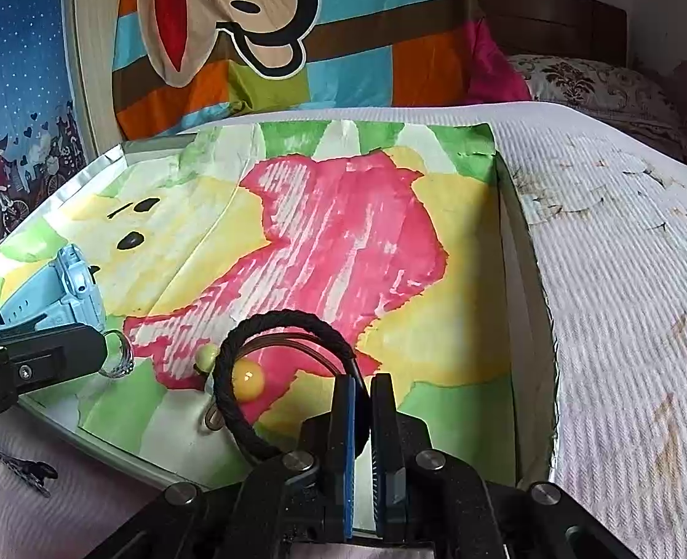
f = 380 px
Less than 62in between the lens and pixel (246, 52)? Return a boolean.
True

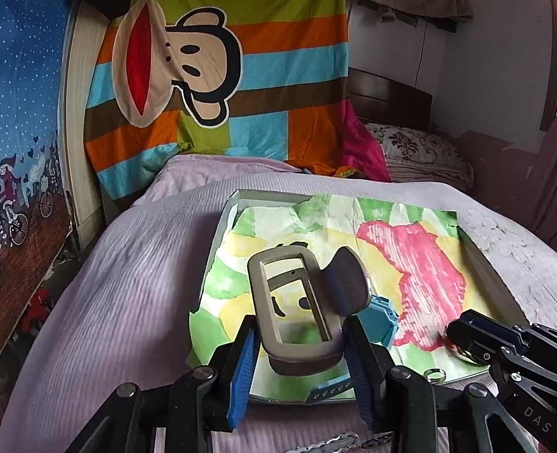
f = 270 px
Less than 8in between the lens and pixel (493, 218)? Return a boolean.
False

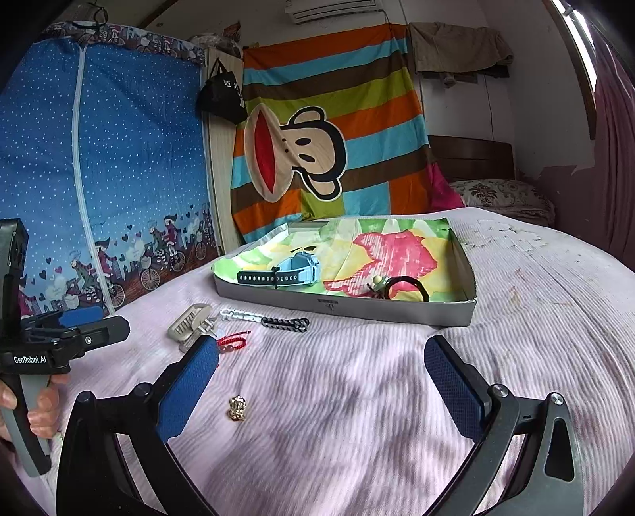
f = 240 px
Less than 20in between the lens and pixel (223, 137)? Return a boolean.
False

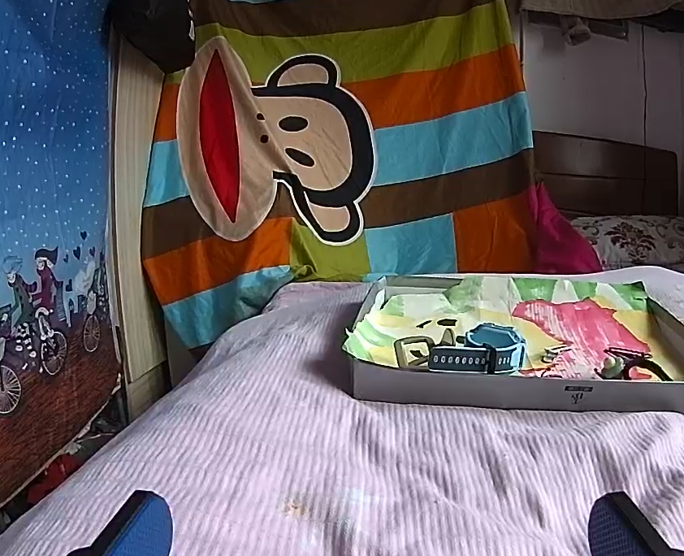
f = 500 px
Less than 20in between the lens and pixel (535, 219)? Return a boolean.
False

